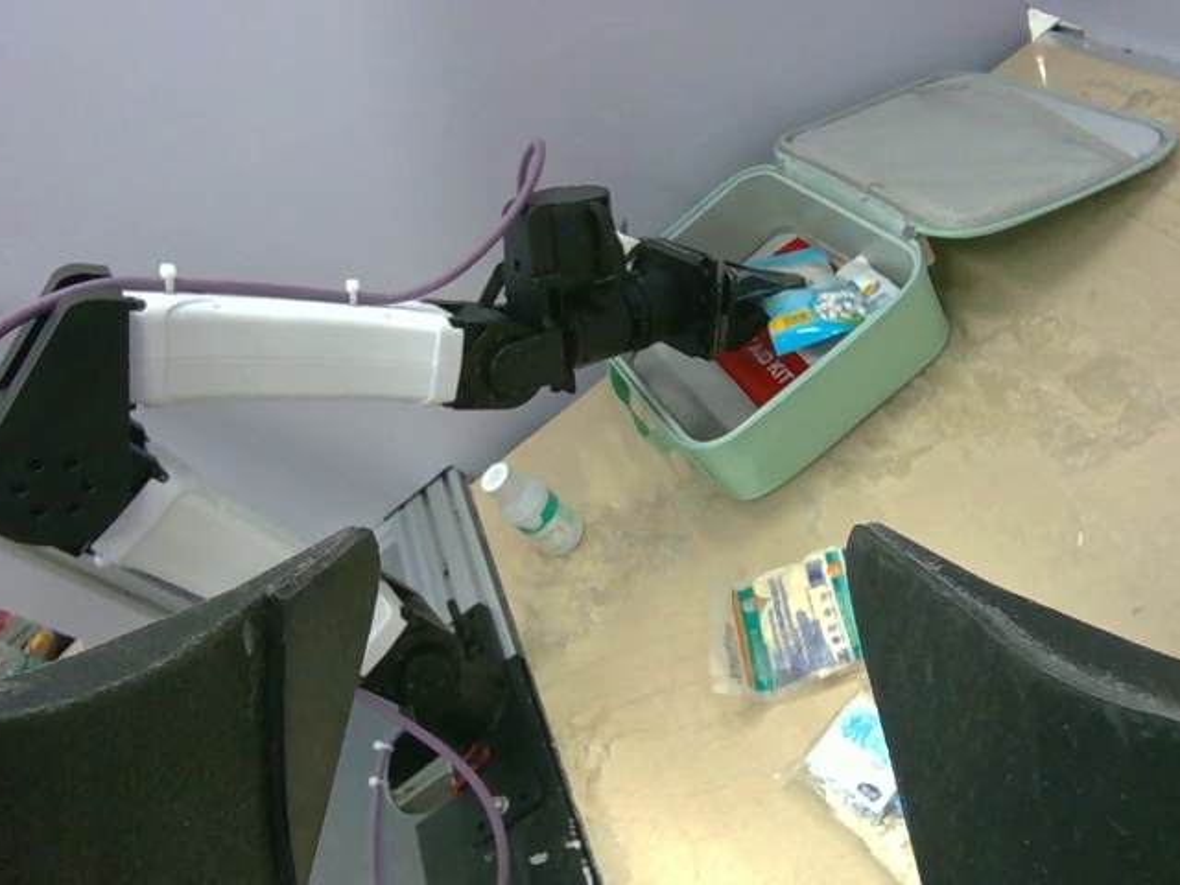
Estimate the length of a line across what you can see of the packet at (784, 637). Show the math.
Actual size ≈ 8.3 cm
Edges: (761, 575), (802, 683)
Size in the image = √((802 - 761)² + (683 - 575)²) = 116 px
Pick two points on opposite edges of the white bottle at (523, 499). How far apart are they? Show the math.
Actual size ≈ 10.2 cm
Edges: (488, 468), (574, 544)
Size in the image = √((574 - 488)² + (544 - 468)²) = 115 px
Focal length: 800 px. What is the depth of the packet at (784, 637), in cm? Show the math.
Depth = focal length × actual size / size in the image = 800 × 8.3 / 116 = 57.2 cm
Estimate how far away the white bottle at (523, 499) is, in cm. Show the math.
Depth = focal length × actual size / size in the image = 800 × 10.2 / 115 = 71.0 cm
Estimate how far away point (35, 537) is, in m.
0.388
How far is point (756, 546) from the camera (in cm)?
60.8
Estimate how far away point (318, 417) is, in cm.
78.1
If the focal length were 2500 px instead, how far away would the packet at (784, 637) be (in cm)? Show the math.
Depth = focal length × actual size / size in the image = 2500 × 8.3 / 116 = 178.9 cm
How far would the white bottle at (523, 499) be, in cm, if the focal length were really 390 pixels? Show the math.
Depth = focal length × actual size / size in the image = 390 × 10.2 / 115 = 34.6 cm
